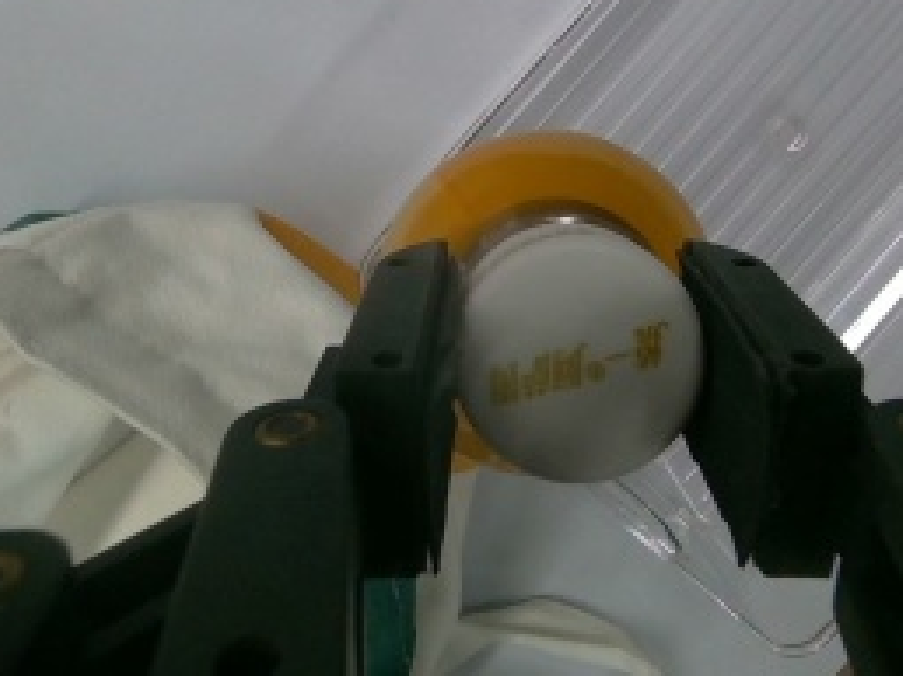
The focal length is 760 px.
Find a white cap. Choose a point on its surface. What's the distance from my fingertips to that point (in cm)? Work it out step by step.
Where the fingertips would meet: at (558, 306), depth: about 11.4 cm
White cap: at (582, 345), depth: about 8.8 cm
Ahead = object depth - fingertip depth = 8.8 - 11.4 = -2.6 cm
Right of the fingertips: about 0.1 cm
Down from the fingertips: about 0.3 cm
Total distance = sqrt(ahead^2 + right^2 + down^2) = sqrt((-2.6)^2 + 0.1^2 + 0.3^2) = 2.6 cm
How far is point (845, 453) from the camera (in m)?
0.075
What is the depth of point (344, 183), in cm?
25.7
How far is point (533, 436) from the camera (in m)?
0.088
